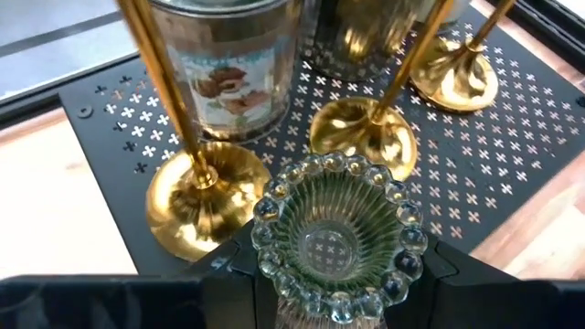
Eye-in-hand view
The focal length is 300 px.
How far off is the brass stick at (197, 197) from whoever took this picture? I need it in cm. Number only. 15.2
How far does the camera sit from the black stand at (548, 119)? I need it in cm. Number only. 21.3
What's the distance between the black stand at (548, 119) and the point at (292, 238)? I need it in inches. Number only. 9.3
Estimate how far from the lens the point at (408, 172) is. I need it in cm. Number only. 17.8
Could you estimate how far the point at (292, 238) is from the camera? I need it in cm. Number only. 7.8
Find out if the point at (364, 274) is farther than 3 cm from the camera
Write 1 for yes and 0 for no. 1
